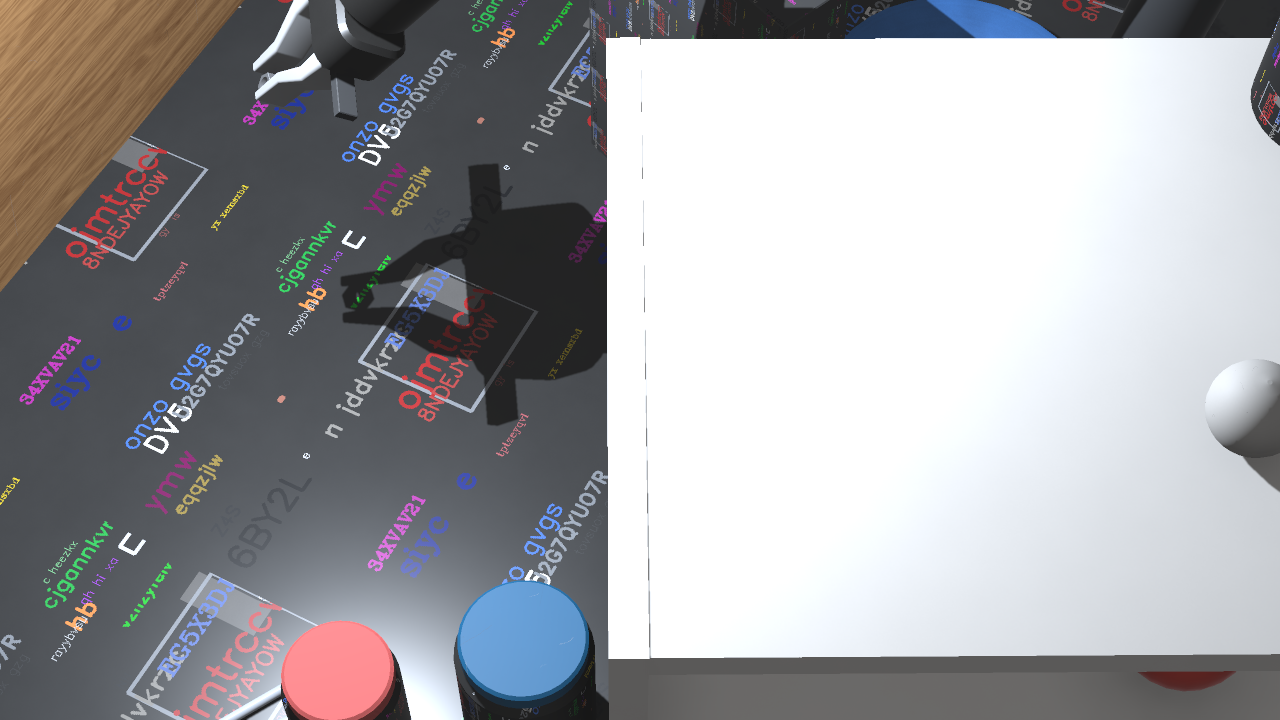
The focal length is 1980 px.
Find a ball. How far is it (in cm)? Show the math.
Pixel: (1246, 408)
Endpoints: (1242, 361), (1242, 455)
Span in pixels = 455 - 361 = 94 px
True span ≈ 3.7 cm
Distance from the camera = focal length × true span / span in pixels = 1980 × 3.7 / 94 = 77.9 cm
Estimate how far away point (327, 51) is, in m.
1.103
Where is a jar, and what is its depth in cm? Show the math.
Pixel: (525, 656)
Endpoints: (454, 650), (594, 650)
Span in pixels = 594 - 454 = 140 px
True span ≈ 8.2 cm
Distance from the camera = focal length × true span / span in pixels = 1980 × 8.2 / 140 = 116.0 cm
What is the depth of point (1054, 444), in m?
0.810
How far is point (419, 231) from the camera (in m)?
1.465
